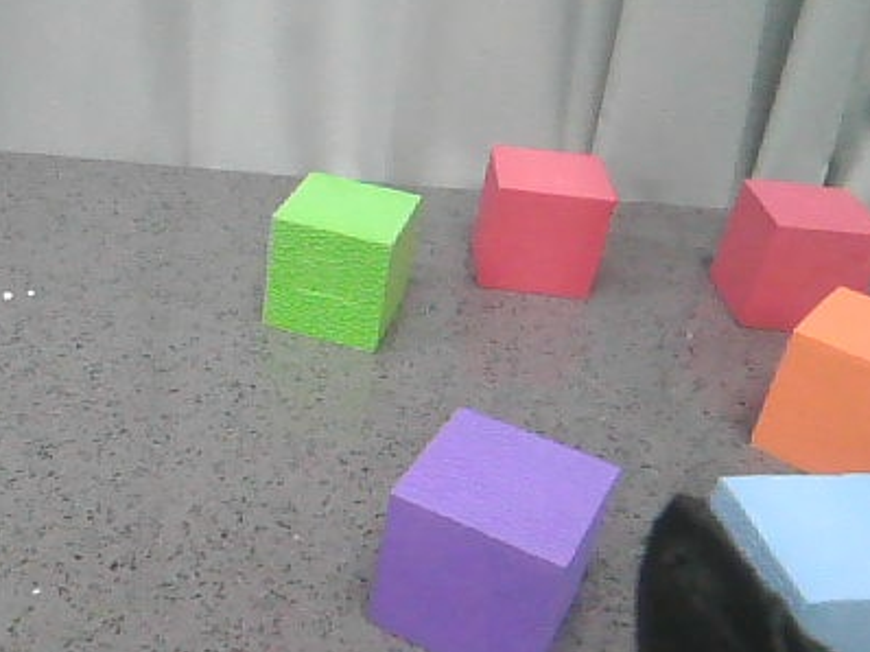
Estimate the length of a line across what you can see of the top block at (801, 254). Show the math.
Physical span ≈ 8.1 cm
Opposite edges: (775, 329), (825, 188)
Apparent span = √((825 - 775)² + (329 - 188)²) = 150 px
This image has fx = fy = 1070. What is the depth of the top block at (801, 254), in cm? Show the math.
Distance = focal length × physical span / apparent span = 1070 × 8.1 / 150 = 57.8 cm
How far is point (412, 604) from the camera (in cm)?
36.6
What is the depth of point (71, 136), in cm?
69.5
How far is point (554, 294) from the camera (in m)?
0.597
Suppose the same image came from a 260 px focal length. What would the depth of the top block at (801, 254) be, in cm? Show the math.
Distance = focal length × physical span / apparent span = 260 × 8.1 / 150 = 14.0 cm
